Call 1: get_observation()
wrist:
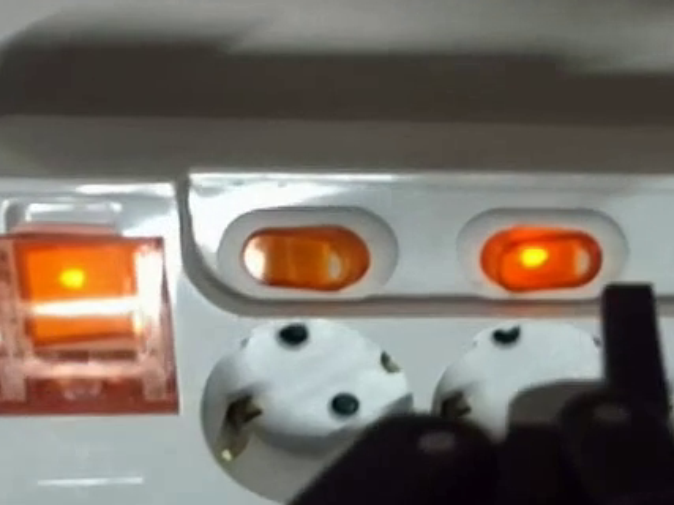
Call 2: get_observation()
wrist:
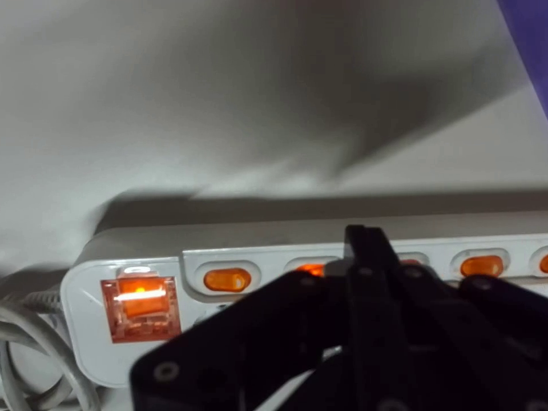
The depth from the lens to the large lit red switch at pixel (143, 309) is twenty centimetres.
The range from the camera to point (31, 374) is twenty-six centimetres.
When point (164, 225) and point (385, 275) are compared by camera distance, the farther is point (164, 225).
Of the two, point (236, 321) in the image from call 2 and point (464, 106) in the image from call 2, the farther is point (464, 106) in the image from call 2.
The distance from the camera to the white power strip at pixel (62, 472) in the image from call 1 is twenty-three centimetres.
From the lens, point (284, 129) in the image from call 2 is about twenty-one centimetres away.
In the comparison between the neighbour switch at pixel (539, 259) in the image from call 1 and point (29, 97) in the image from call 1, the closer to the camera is the neighbour switch at pixel (539, 259) in the image from call 1.
